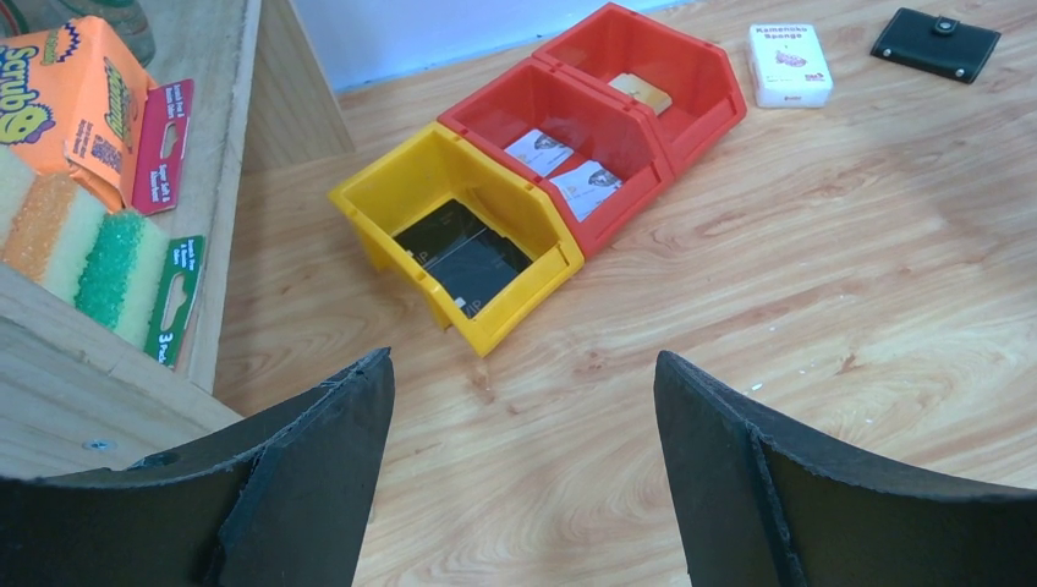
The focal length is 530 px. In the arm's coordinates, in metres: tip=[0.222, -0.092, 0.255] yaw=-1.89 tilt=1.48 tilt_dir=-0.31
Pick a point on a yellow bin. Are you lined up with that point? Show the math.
Yellow bin: at (433, 170)
Going straight down, the gripper lands at: (557, 528)
Offset right in the picture ≈ -0.105 m
Offset up in the picture ≈ 0.300 m
Picture right, in the arm's axes = (cos(yaw), sin(yaw)) = (cos(-1.89), sin(-1.89)) = (-0.314, -0.949)
Picture up, in the arm's axes = (-sin(yaw), cos(yaw)) = (0.949, -0.314)
Move = offset right × picture right + offset up × picture up = -0.105 × (-0.314, -0.949) + 0.300 × (0.949, -0.314) = (0.318, 0.005) m
Goal = tip + move = (0.222, -0.092) + (0.318, 0.005) = (0.540, -0.087) m
Distance to move = √(0.318² + 0.005²) = 0.318 m
Lined up (within 0.02 m)? 0.318 ≥ 0.02, so no
